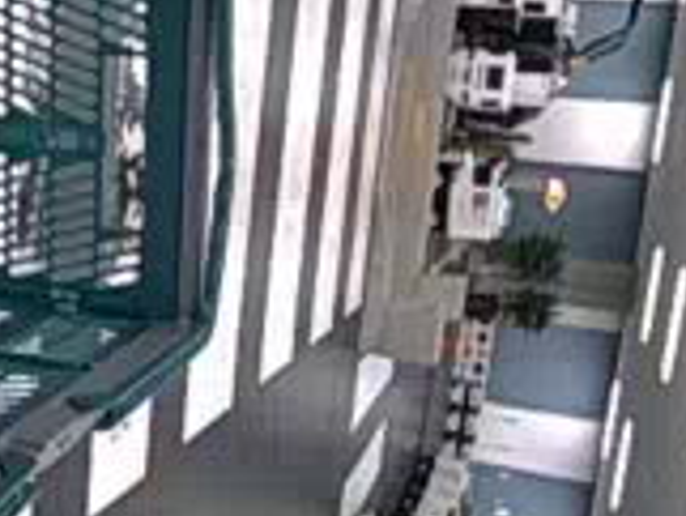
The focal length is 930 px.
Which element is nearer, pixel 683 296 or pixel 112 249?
pixel 112 249

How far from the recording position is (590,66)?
14406 mm

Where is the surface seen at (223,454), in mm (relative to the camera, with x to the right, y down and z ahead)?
(-498, 806, 3749)

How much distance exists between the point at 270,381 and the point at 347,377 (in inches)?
82.94

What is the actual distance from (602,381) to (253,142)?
12018 millimetres

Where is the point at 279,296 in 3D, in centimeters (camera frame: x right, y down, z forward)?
(-30.9, 17.8, 426.7)

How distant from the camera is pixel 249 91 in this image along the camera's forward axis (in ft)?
11.248

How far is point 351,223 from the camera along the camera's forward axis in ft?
18.770

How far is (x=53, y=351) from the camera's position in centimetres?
41.7

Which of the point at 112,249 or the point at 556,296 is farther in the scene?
the point at 556,296

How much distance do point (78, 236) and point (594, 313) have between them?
14630 millimetres

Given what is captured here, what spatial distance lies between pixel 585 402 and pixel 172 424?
12401mm

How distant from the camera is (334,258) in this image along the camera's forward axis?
5.391 metres

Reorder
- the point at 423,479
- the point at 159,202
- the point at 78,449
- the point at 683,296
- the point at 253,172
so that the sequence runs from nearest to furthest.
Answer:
the point at 159,202 → the point at 78,449 → the point at 253,172 → the point at 683,296 → the point at 423,479

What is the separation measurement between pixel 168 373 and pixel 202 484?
3.260 metres

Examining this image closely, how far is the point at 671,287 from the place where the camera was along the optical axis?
11.086 metres

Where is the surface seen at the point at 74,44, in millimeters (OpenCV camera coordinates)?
(-135, -107, 452)

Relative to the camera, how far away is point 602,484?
43.974 feet

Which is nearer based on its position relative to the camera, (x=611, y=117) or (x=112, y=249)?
(x=112, y=249)

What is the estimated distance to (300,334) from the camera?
4.838m

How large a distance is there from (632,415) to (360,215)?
24.464ft

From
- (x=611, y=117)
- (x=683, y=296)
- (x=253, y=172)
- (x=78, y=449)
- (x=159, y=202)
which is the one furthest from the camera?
(x=611, y=117)

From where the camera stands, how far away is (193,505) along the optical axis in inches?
136.17
